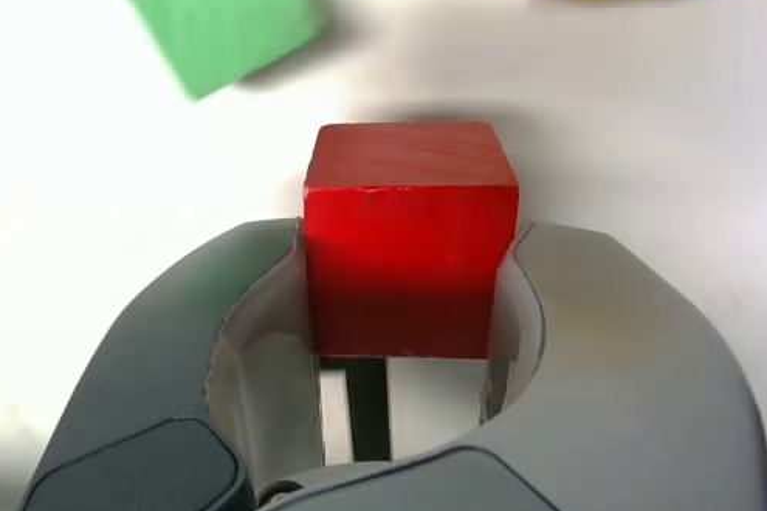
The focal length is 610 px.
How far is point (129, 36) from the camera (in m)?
0.19
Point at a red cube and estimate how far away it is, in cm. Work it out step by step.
Location: (409, 239)
Edge pixels: (304, 246), (513, 239)
Span in the image = sqrt((513 - 304)^2 + (246 - 239)^2) = 209 px
Real span ≈ 3.8 cm
Depth = focal length * real span / span in the image = 610 * 3.8 / 209 = 11.1 cm
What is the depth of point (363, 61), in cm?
18.8
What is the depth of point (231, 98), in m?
0.20
